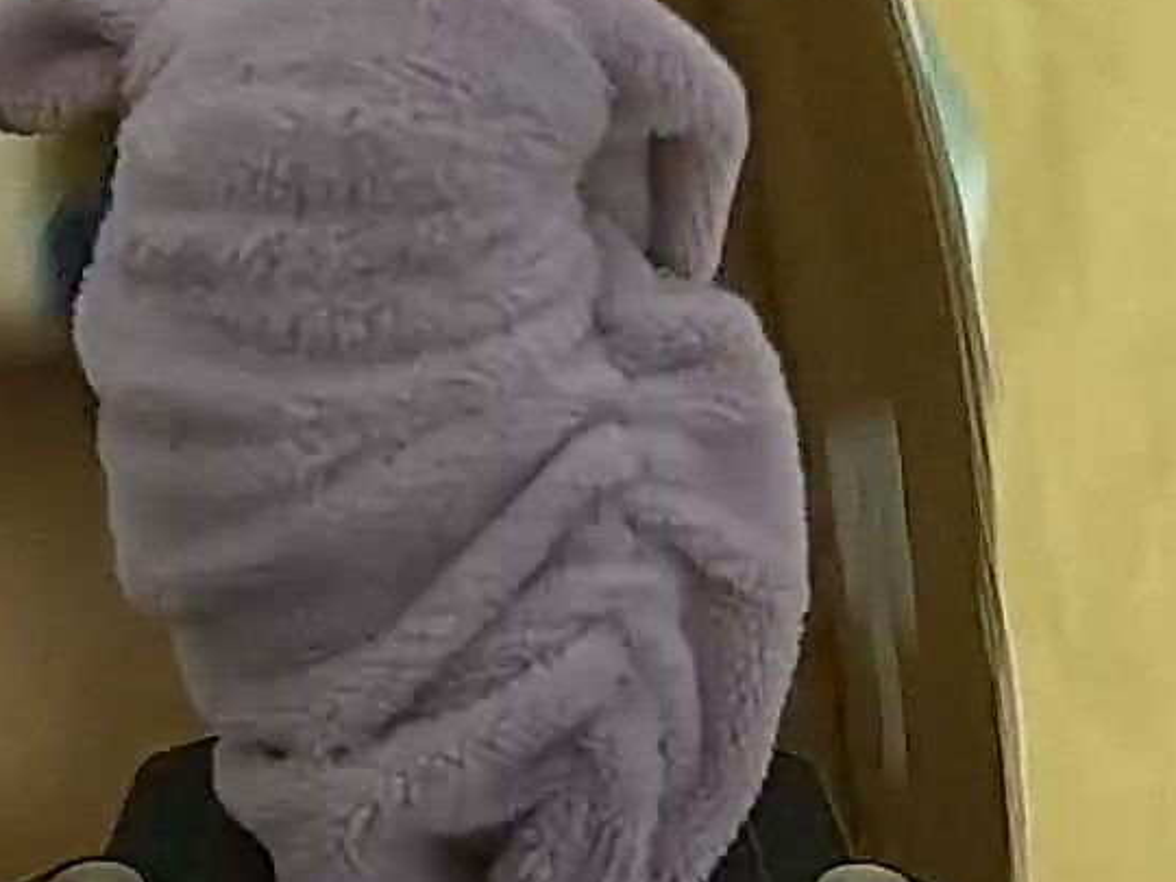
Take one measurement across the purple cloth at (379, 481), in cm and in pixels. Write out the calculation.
True size ≈ 4.6 cm
Opposite edges: (119, 576), (767, 341)
Size in the image = sqrt((767 - 119)^2 + (576 - 341)^2) = 689 px
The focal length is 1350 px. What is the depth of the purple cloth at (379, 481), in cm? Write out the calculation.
Distance = focal length * true size / size in the image = 1350 * 4.6 / 689 = 9.0 cm
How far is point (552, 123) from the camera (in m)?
0.087
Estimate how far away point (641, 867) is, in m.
0.080
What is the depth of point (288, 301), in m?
0.083
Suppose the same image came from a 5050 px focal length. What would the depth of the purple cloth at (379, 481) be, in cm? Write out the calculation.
Distance = focal length * true size / size in the image = 5050 * 4.6 / 689 = 33.7 cm
